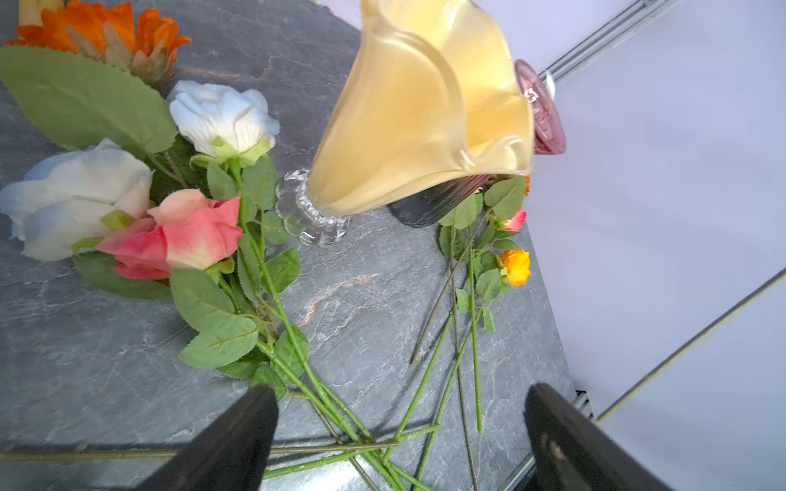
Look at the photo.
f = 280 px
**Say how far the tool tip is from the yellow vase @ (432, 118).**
4.7 inches

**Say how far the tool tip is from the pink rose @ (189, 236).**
7.0 inches

